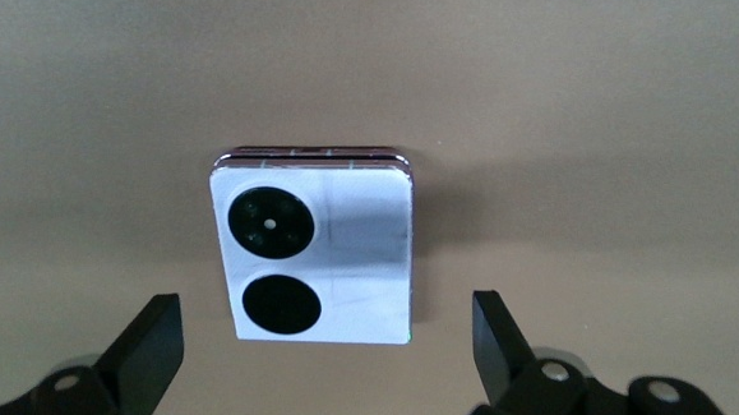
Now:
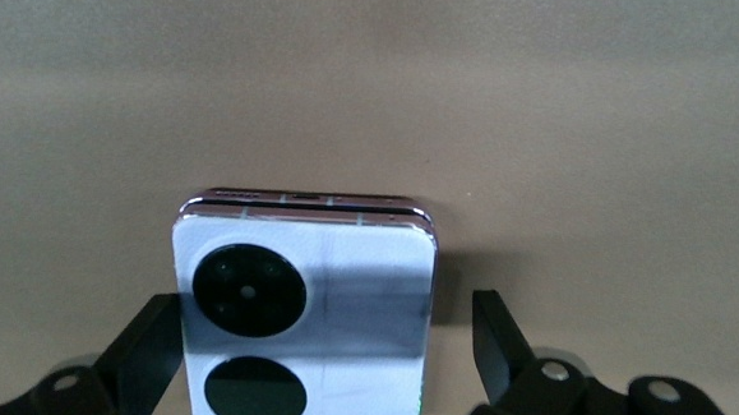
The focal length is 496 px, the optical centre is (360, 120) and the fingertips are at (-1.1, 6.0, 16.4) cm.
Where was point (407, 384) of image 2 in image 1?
[398, 293]
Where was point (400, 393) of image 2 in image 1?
[393, 300]
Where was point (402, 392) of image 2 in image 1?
[394, 299]
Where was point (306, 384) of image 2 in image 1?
[320, 295]
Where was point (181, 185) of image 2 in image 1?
[213, 145]
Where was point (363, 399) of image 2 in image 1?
[364, 305]
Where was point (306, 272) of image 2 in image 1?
[313, 207]
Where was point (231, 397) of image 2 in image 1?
[264, 307]
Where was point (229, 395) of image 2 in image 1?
[261, 305]
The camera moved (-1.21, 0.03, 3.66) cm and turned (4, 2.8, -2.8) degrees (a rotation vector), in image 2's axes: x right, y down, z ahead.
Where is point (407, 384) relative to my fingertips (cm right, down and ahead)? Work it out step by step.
In image 1: (398, 293)
Lens distortion: small
Without the rotation = (398, 293) rotated by (-4, -2.8, 2.8) degrees = (365, 334)
Parallax in y = 334 - 384 = -50 px
Pixels from centre = 334 - 120 = 214 px
Depth = (focal length · move down - pixels from centre · move ahead) / parallax = (496 · 0.03 - 214 · 3.66) / (-50) = (14.88 - 783.24) / (-50) = -768.36 / (-50) = 15.4 cm
Right of the camera = (x - centre x) · depth / focal length = (407 - 360) · 15.4 / 496 = 1.5 cm
Down from the camera = (y - centre y) · depth / focal length = (384 - 120) · 15.4 / 496 = 8.2 cm
Offset = (right, down, depth) - fingertips = (1.5, 8.2, 15.4) - (-1.1, 6.0, 16.4) = (2.6, 2.2, -1.0) cm
Would the fingertips close on that exact spot? no
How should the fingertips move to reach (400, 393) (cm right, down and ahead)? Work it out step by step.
In image 1: (393, 300)
Lens distortion: small
Without the rotation = (393, 300) rotated by (-4, -2.8, 2.8) degrees = (359, 341)
Parallax in y = 341 - 393 = -52 px
Pixels from centre = 341 - 120 = 221 px
Depth = (focal length · move down - pixels from centre · move ahead) / parallax = (496 · 0.03 - 221 · 3.66) / (-52) = (14.88 - 808.86) / (-52) = -793.98 / (-52) = 15.3 cm
Right of the camera = (x - centre x) · depth / focal length = (400 - 360) · 15.3 / 496 = 1.2 cm
Down from the camera = (y - centre y) · depth / focal length = (393 - 120) · 15.3 / 496 = 8.4 cm
Offset = (right, down, depth) - fingertips = (1.2, 8.4, 15.3) - (-1.1, 6.0, 16.4) = (2.3, 2.4, -1.1) cm
Would the fingertips close on that exact spot? no
